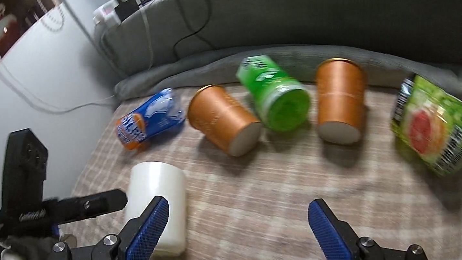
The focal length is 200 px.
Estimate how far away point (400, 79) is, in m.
0.192
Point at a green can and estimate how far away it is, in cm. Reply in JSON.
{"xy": [282, 102], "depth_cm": 21.1}
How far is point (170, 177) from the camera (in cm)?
21.3
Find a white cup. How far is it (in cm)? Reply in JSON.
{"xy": [153, 179], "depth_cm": 20.2}
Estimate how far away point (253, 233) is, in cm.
19.3
